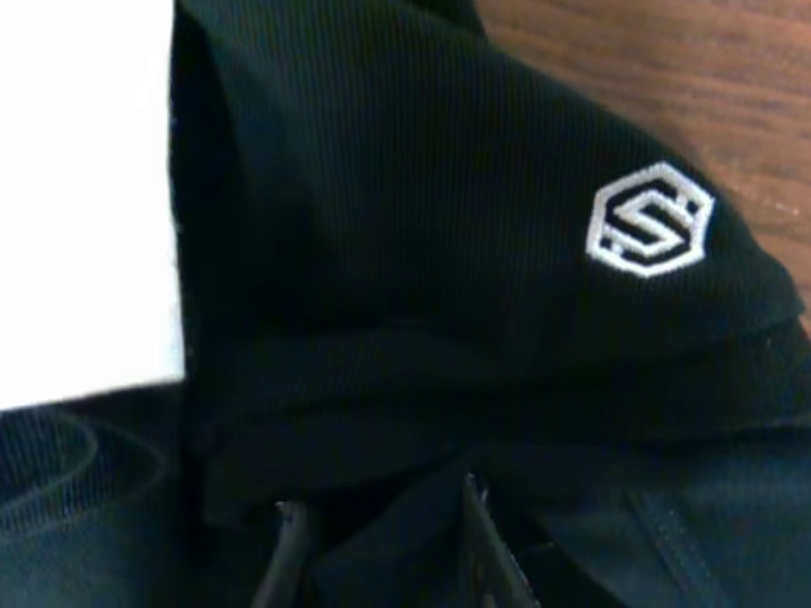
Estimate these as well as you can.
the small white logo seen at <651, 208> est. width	1.7 centimetres
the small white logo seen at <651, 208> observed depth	8.4 centimetres
